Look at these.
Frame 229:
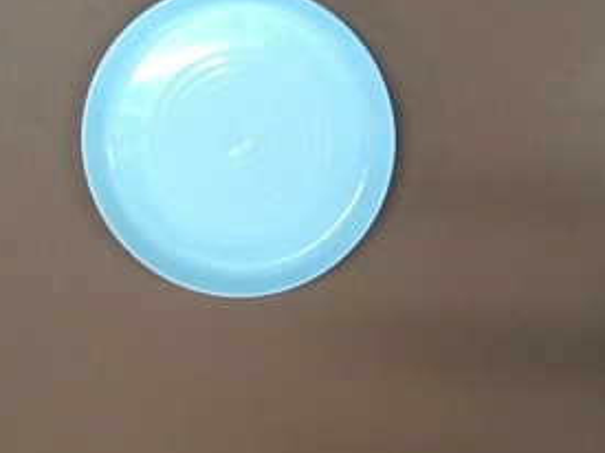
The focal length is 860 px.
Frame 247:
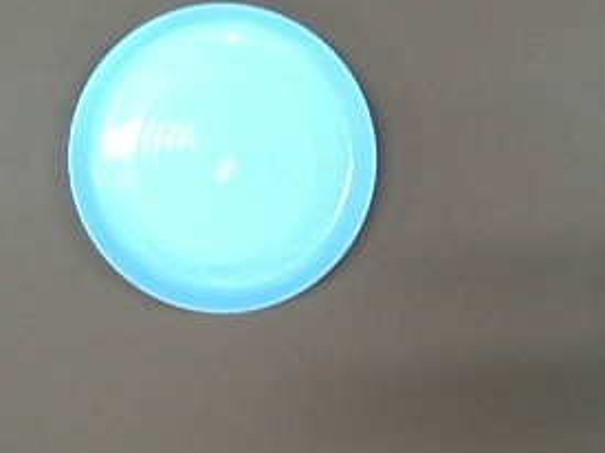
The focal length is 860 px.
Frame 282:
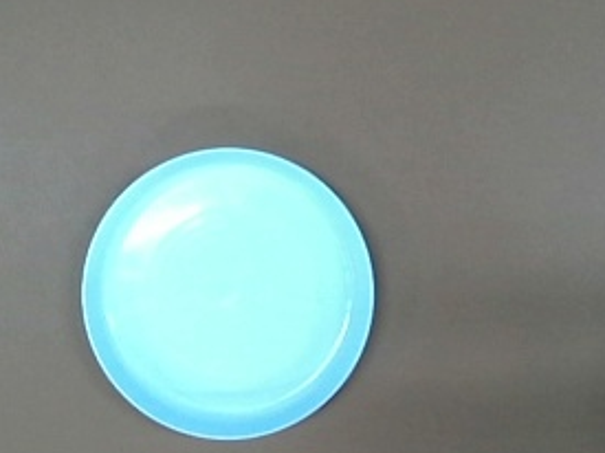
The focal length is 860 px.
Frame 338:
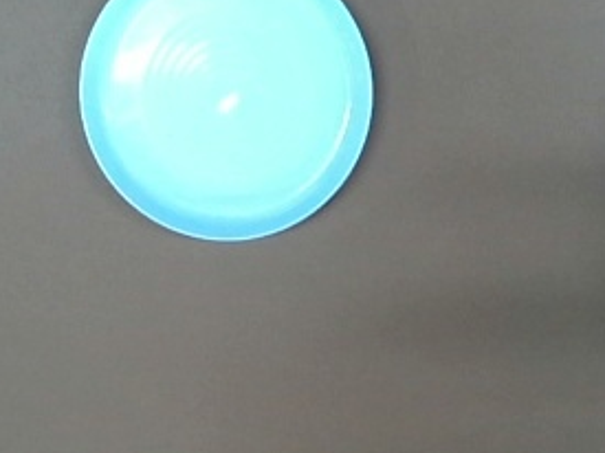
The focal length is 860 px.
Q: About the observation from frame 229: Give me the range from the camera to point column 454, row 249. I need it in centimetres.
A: 53.2 cm
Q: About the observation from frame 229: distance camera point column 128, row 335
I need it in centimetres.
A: 54.4 cm
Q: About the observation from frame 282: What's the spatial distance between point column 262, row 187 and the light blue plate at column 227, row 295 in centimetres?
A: 7.4 cm
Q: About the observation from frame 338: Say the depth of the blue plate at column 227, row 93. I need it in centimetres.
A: 55.5 cm
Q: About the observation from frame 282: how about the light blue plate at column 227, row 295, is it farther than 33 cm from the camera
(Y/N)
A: Y
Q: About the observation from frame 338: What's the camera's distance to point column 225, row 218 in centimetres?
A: 56.4 cm
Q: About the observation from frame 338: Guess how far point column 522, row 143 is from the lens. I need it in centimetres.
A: 56.3 cm
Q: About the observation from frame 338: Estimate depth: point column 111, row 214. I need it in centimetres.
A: 57.2 cm
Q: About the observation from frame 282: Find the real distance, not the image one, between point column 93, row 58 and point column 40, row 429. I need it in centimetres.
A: 24.7 cm
